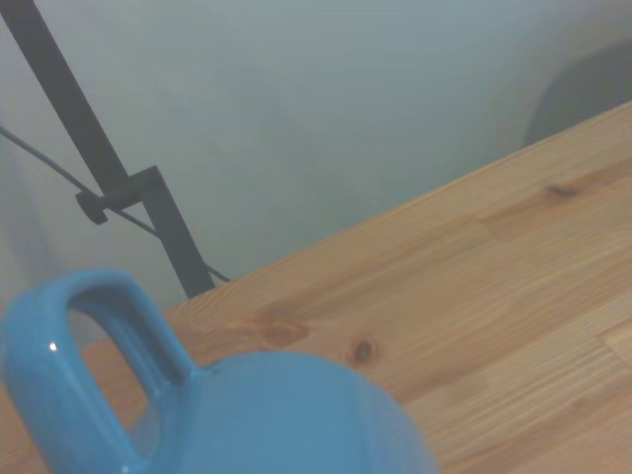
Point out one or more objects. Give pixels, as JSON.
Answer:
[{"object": "mug", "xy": [285, 415]}]

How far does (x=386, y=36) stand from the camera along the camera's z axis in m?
0.703

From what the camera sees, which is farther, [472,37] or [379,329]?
[472,37]

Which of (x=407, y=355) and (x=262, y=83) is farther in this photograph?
(x=262, y=83)

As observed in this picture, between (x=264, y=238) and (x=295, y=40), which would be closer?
(x=295, y=40)

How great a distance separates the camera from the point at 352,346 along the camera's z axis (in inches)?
15.24

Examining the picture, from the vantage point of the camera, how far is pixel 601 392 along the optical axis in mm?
324

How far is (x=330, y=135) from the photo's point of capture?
75.3 cm

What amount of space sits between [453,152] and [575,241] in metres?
0.447

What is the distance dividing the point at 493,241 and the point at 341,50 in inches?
14.09

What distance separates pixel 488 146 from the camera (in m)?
0.853

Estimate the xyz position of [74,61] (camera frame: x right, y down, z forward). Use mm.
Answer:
(-236, -176, 603)

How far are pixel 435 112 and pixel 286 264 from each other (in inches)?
16.46

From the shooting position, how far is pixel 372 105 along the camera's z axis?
0.749 meters

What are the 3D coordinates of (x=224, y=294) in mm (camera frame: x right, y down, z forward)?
(-66, 41, 448)

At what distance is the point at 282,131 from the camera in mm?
728

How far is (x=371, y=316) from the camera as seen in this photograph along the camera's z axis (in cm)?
40.1
